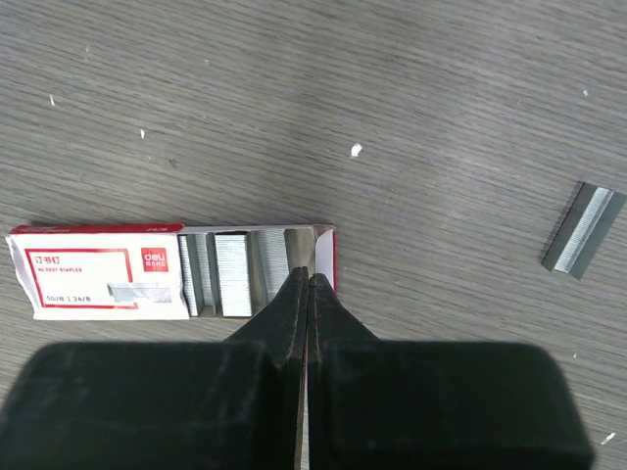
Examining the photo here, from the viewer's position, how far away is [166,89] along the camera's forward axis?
13.8 cm

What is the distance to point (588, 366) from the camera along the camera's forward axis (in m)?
0.170

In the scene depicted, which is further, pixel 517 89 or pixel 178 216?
pixel 178 216

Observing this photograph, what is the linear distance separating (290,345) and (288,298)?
0.035m

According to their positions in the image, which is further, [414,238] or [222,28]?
[414,238]

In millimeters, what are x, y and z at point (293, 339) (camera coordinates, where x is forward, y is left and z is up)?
(82, 5, -23)

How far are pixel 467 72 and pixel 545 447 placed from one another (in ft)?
0.429

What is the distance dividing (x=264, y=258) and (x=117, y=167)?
0.067 m

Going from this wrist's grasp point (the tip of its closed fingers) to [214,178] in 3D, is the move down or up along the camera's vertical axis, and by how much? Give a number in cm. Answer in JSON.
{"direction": "up", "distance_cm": 4.0}

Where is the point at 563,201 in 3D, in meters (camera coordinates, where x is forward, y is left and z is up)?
(0.146, -0.095, 0.013)

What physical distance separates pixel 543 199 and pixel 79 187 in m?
0.182

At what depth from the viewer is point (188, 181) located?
0.490ft

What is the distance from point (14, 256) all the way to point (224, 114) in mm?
100

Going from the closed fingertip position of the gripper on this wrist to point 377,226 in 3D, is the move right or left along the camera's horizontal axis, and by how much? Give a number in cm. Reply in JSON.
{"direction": "right", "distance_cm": 2.8}

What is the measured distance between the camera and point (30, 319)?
17.4cm

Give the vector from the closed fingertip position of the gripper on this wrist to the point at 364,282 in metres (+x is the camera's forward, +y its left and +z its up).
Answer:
(0.011, -0.024, -0.002)

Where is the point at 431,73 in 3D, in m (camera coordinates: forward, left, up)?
(0.133, -0.041, 0.056)

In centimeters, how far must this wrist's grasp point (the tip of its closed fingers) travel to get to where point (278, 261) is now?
1.4

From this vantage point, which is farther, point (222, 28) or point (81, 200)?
point (81, 200)

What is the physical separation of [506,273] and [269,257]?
0.097 meters

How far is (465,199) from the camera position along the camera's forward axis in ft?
0.483

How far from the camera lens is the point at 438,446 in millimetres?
29

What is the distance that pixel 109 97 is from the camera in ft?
0.459

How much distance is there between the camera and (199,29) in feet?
0.431

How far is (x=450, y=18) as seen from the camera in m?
0.127
